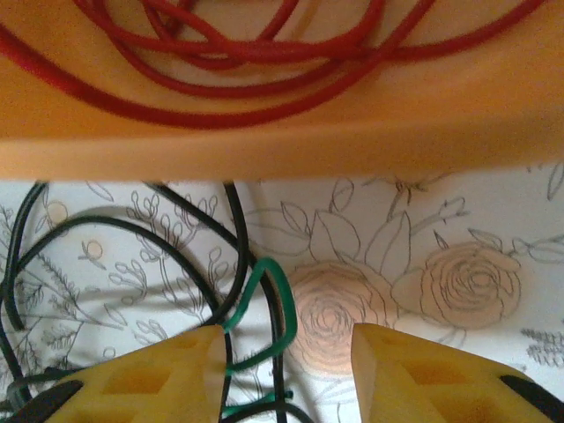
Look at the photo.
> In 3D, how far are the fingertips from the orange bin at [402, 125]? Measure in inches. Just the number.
2.8
